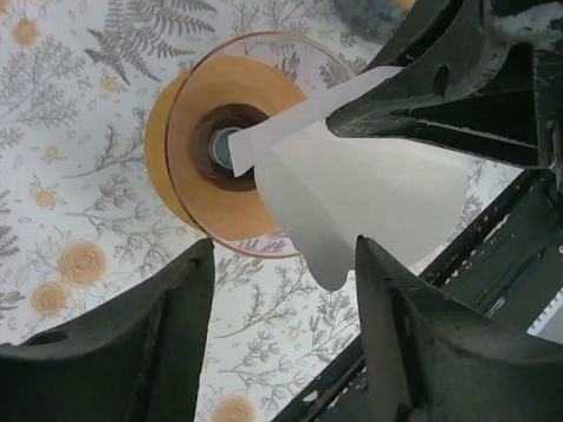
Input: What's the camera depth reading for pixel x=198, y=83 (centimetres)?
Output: 29.6 cm
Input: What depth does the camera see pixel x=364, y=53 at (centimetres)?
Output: 47.7 cm
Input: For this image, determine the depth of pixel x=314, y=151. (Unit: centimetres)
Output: 18.6 cm
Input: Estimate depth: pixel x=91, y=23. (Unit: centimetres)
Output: 41.5 cm
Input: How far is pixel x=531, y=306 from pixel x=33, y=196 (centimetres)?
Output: 52.9 cm
